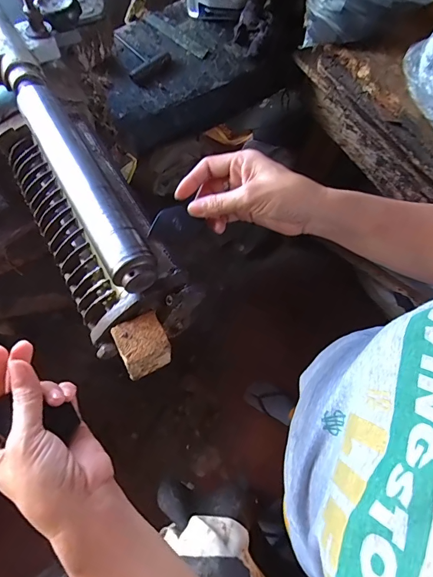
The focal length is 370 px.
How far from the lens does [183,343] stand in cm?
132.2

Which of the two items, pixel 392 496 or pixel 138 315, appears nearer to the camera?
pixel 392 496

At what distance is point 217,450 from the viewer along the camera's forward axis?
3.959 ft

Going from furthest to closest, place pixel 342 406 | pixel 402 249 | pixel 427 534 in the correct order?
pixel 402 249
pixel 342 406
pixel 427 534

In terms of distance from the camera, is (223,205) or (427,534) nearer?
(427,534)

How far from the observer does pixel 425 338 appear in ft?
0.81

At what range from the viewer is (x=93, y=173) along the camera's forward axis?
0.34 meters

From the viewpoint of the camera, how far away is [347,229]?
0.34m

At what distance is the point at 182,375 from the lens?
1.28m

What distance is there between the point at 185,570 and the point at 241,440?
961mm

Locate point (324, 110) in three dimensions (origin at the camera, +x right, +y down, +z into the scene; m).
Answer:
(0.254, -0.421, 0.831)

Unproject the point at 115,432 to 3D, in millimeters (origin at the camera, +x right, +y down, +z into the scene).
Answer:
(-323, 460, 1222)

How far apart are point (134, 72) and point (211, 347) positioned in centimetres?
92.5

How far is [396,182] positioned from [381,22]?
299 mm

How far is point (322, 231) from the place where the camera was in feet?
1.13

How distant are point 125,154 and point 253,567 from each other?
668 mm

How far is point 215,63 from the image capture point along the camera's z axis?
76.3cm

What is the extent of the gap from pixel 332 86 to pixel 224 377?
3.180 ft

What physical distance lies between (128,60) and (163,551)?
2.769ft

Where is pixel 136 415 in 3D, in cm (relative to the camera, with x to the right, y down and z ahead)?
(-26.1, 41.7, 124.6)

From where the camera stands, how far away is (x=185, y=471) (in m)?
1.21

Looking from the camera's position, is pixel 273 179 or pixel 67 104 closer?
pixel 273 179

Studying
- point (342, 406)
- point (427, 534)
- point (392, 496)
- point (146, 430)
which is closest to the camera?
point (427, 534)
